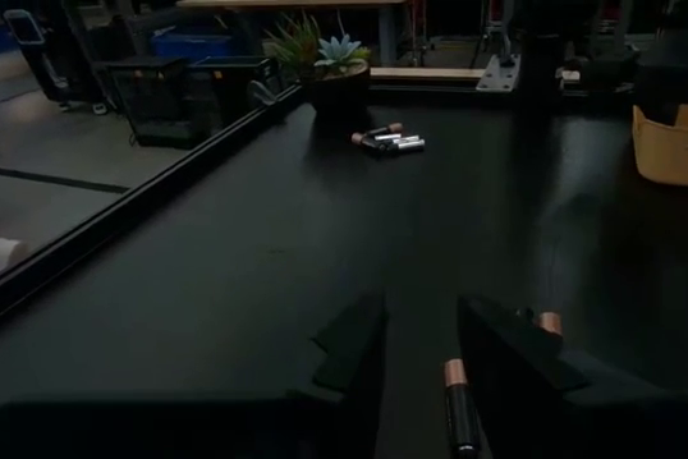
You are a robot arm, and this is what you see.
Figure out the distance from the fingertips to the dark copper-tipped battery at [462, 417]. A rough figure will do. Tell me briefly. Approximately 131 mm.
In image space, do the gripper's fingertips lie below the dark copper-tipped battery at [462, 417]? No.
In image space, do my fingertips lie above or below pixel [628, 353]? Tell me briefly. In the picture, the fingertips are above pixel [628, 353].
